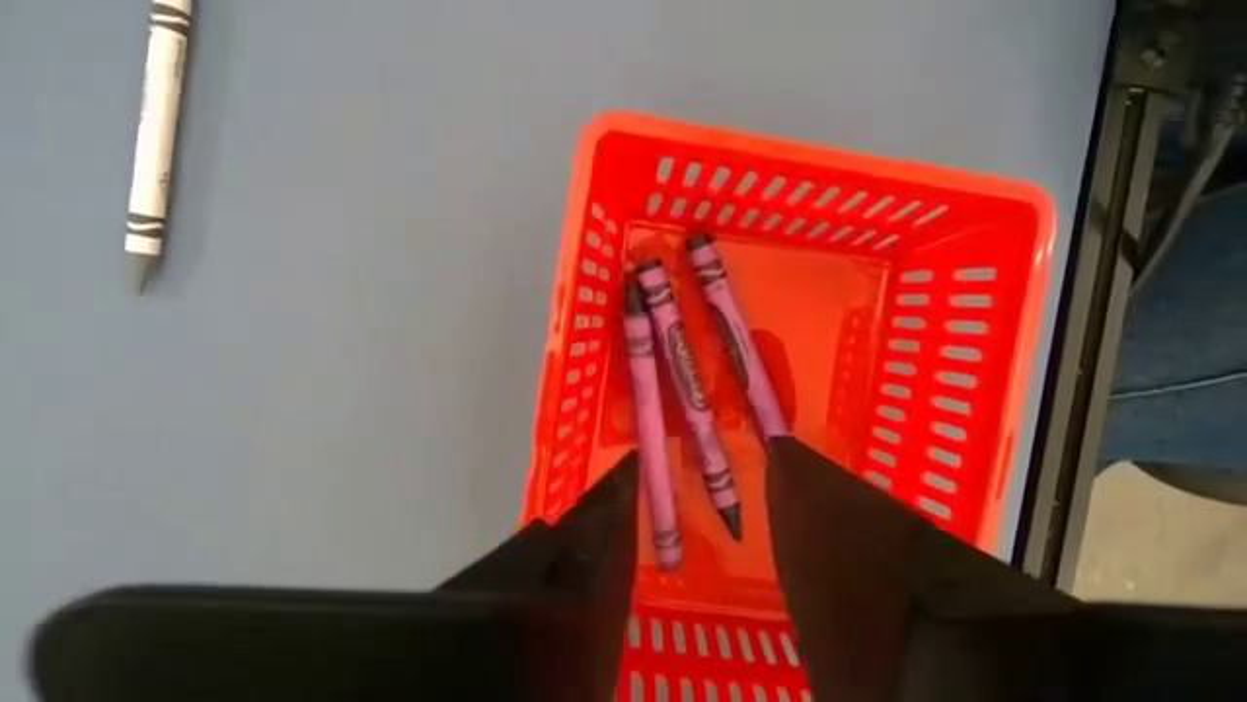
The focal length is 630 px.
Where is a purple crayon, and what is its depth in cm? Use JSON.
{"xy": [651, 275], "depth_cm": 18.9}
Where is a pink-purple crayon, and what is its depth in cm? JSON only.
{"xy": [651, 431], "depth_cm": 19.4}
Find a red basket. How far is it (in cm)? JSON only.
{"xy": [885, 252], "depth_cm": 19.3}
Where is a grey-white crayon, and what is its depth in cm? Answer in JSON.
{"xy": [149, 244], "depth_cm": 18.7}
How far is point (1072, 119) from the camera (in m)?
0.206
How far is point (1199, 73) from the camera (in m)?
0.184
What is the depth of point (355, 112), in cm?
19.3
